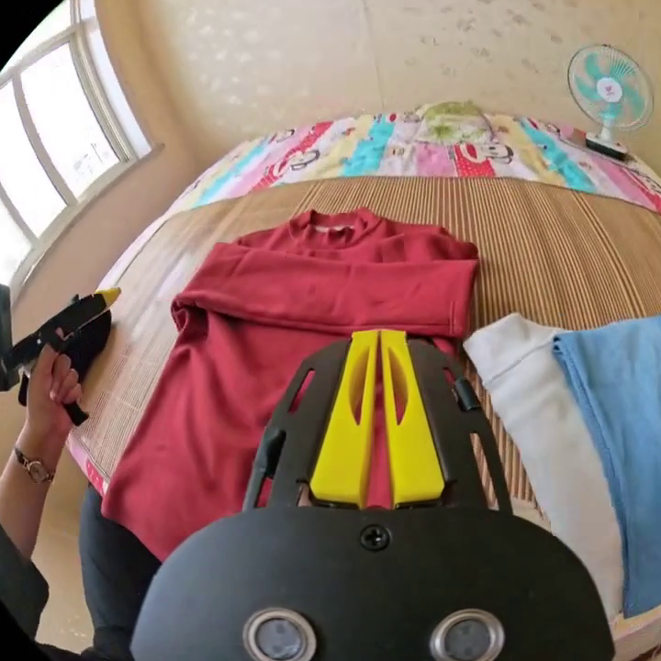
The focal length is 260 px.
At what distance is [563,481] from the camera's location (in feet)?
0.399

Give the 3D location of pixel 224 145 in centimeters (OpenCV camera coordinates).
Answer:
(-63.9, -103.5, 120.5)

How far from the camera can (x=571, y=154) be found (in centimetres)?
45.4

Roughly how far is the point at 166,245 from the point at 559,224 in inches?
38.90

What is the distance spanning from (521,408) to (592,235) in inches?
16.10

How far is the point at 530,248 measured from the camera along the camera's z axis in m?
0.312

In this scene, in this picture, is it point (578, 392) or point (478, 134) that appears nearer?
point (578, 392)

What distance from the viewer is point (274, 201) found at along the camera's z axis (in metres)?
0.602

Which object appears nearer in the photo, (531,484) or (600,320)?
(531,484)

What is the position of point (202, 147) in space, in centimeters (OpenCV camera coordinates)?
(-80.0, -107.0, 123.1)

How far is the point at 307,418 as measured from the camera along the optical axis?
7.8 cm

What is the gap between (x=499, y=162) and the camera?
0.483m

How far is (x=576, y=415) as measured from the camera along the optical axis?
140 millimetres

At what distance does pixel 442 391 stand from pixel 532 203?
0.534 meters

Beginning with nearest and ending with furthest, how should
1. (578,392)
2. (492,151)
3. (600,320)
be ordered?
(578,392)
(600,320)
(492,151)

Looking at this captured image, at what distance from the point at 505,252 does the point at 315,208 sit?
0.385m

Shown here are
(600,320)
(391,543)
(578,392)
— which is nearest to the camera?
(391,543)

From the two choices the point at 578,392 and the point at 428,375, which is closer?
the point at 428,375

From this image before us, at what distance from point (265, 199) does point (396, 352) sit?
26.08 inches

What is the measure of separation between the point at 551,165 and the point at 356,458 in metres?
0.840

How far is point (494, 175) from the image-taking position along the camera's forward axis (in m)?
0.457

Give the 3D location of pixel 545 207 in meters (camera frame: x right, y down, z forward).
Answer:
(0.407, -0.248, 0.353)

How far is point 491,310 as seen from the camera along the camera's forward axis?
0.281 metres
